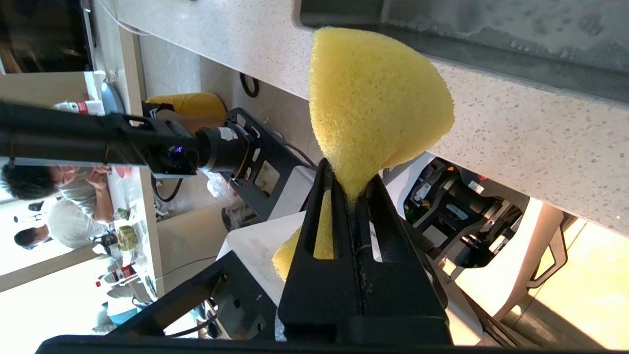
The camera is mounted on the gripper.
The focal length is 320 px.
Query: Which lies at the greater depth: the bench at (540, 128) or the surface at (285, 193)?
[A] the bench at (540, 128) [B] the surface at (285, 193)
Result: B
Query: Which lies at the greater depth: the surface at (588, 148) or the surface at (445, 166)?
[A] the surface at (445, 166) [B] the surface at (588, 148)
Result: A
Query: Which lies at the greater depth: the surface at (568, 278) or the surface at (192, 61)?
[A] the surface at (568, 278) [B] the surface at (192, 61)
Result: B
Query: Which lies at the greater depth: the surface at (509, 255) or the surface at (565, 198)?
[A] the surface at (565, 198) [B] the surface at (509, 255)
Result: B
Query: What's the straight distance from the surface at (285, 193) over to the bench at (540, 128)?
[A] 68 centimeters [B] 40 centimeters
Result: B
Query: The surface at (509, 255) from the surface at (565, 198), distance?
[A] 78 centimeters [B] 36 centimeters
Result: A
